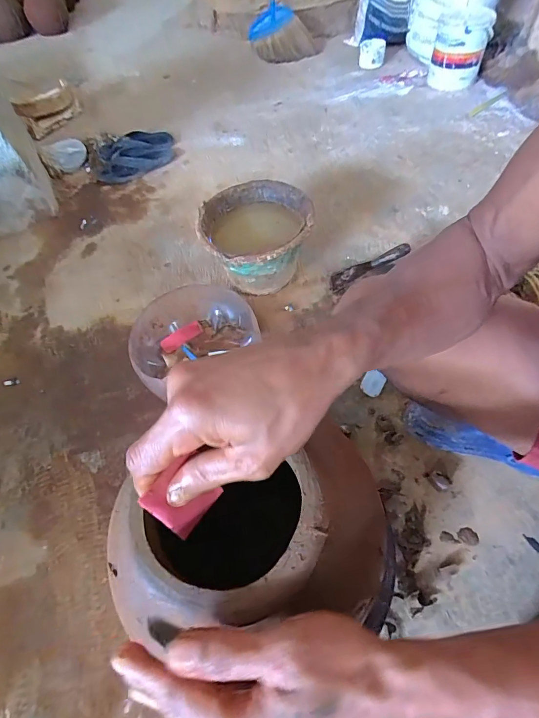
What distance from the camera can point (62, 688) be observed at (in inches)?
20.58

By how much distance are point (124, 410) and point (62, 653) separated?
38.8 cm

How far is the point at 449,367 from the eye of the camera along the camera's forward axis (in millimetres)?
393

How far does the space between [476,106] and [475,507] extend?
128.8 cm

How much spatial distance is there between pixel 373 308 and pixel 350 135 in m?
1.17

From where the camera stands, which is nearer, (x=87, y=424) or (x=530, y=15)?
(x=87, y=424)

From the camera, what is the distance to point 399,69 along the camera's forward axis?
4.658 feet

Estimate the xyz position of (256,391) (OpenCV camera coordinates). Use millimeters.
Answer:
(-8, 18, 211)

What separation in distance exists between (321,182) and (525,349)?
854 mm

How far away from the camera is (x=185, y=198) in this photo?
112.6 cm

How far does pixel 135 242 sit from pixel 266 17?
1.31m

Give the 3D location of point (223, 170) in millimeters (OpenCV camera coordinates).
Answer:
(-148, -612, 1222)

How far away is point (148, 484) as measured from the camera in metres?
0.23

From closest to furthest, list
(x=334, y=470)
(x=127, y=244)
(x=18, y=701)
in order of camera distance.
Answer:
(x=334, y=470)
(x=18, y=701)
(x=127, y=244)

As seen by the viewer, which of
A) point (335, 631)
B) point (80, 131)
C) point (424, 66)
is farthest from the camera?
point (80, 131)

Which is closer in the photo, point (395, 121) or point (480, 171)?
point (480, 171)

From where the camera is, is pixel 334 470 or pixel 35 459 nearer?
pixel 334 470

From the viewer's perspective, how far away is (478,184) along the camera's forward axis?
1026 millimetres

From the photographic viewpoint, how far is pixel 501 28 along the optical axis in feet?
4.59

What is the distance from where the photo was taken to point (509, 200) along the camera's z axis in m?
0.28

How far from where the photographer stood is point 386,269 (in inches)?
32.86

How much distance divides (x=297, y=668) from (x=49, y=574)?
579 mm

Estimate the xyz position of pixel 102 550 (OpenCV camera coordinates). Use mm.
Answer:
(-275, 316, 620)
